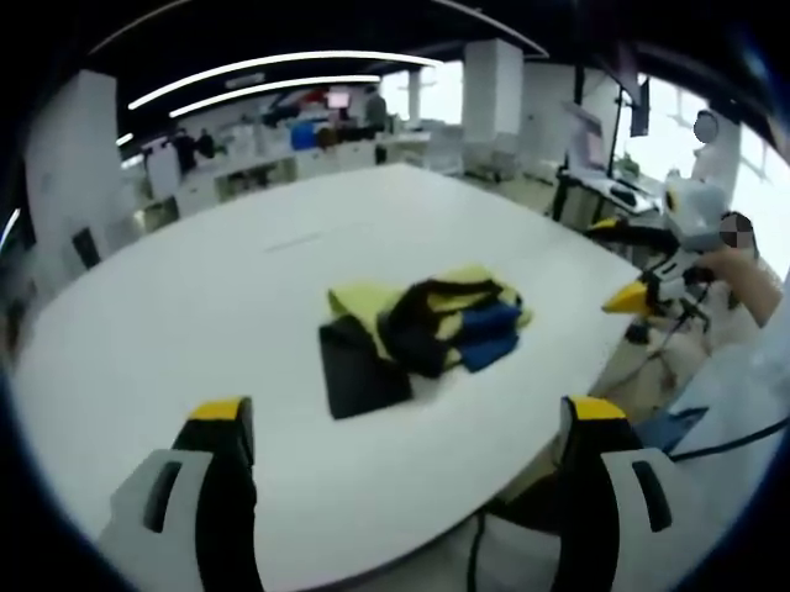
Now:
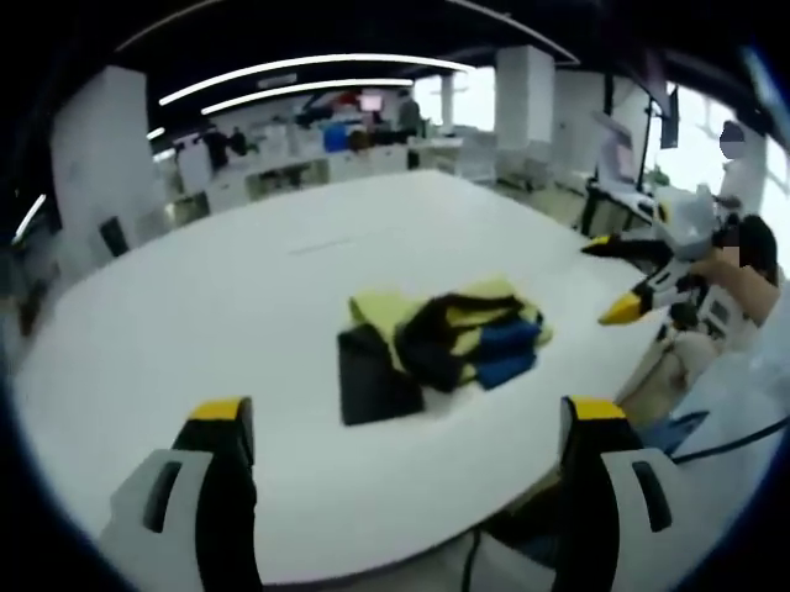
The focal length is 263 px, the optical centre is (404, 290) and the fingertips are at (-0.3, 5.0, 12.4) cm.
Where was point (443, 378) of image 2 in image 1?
[429, 363]
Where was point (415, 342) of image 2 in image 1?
[399, 329]
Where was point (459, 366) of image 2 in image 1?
[444, 351]
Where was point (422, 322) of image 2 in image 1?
[404, 309]
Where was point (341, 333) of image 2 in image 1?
[321, 326]
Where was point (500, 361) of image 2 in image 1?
[483, 344]
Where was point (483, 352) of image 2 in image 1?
[465, 335]
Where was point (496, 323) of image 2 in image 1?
[476, 307]
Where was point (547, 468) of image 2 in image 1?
[538, 450]
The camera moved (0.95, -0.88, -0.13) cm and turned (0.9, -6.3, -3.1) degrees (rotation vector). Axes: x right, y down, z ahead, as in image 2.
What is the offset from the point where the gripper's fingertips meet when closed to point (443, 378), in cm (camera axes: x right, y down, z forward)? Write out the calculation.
Match in image 1: (429, 363)
Lens distortion: too large to triangulate
Depth: about 25.7 cm
Right of the camera: about 4.0 cm
Down from the camera: about 9.0 cm
From the fingertips = (right, down, depth) - fingertips = (4.0, 9.0, 25.7) - (-0.3, 5.0, 12.4) = (4.3, 4.0, 13.3) cm
Between the fingers? no
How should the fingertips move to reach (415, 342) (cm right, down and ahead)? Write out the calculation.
Match in image 1: (399, 329)
Lens distortion: too large to triangulate
Depth: about 25.2 cm
Right of the camera = (x - centre x) * depth / focal length = (415 - 404) * 25.2 / 263 = 1.1 cm
Down from the camera = (y - centre y) * depth / focal length = (342 - 290) * 25.2 / 263 = 5.0 cm
From the fingertips = (right, down, depth) - fingertips = (1.1, 5.0, 25.2) - (-0.3, 5.0, 12.4) = (1.4, 0.0, 12.8) cm
Between the fingers? no
